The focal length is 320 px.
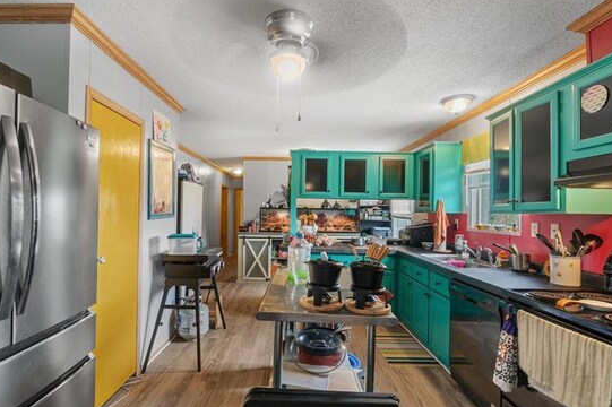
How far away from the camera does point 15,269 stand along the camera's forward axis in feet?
3.21

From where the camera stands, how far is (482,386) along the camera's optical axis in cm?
217

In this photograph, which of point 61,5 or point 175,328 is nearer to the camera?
point 61,5

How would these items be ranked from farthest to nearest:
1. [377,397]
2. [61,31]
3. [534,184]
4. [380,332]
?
[380,332] → [534,184] → [61,31] → [377,397]

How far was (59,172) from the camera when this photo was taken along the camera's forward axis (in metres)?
1.25

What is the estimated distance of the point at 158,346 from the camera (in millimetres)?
2896

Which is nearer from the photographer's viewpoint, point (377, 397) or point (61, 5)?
point (377, 397)

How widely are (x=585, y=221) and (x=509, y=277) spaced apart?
0.59 m

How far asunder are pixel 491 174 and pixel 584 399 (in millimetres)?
1781

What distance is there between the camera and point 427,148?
4.18 metres

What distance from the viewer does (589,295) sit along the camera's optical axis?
1800mm

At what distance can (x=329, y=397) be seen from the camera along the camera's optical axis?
0.92 meters

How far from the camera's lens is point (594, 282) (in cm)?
205

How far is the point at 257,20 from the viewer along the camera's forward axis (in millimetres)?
1839

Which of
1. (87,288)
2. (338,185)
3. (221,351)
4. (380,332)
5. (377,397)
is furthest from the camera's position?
(338,185)

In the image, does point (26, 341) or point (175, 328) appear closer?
point (26, 341)

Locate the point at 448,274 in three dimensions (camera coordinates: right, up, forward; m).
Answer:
(1.17, -0.58, 2.67)

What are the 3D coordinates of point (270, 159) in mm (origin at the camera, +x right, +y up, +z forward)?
(-776, 943, 6900)

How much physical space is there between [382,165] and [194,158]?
3894mm

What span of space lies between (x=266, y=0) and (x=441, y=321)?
2760 millimetres

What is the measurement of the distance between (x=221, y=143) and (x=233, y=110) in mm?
1974

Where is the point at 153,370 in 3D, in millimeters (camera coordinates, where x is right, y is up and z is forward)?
(-1293, -1410, 2608)

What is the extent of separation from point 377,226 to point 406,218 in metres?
0.75
